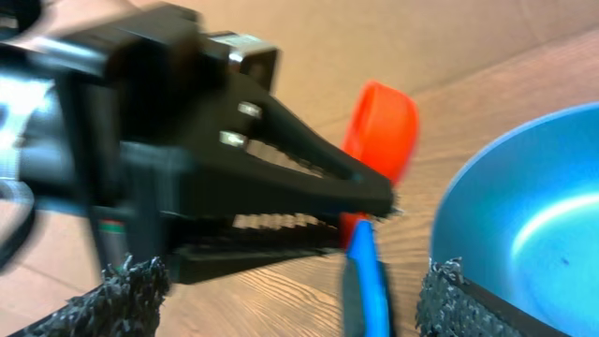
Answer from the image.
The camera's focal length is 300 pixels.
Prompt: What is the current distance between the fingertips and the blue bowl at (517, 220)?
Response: 0.221 m.

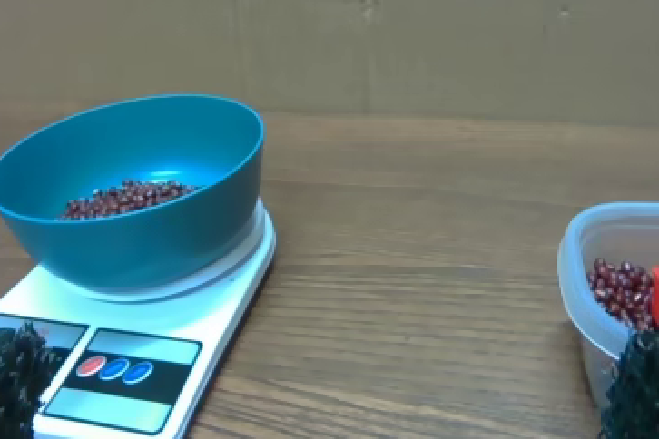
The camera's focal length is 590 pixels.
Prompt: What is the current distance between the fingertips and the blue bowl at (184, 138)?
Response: 0.371 m.

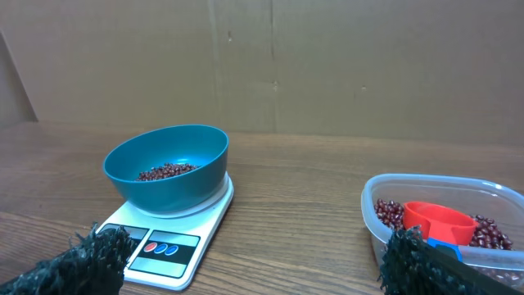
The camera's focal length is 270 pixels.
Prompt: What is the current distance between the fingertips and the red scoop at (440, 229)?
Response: 0.226 m.

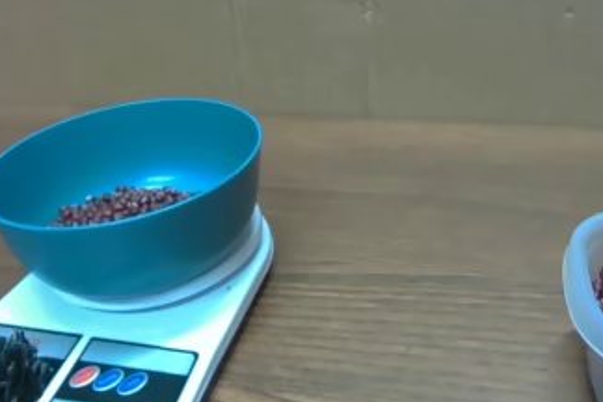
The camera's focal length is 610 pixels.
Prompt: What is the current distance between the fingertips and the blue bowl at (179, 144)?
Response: 0.371 m.

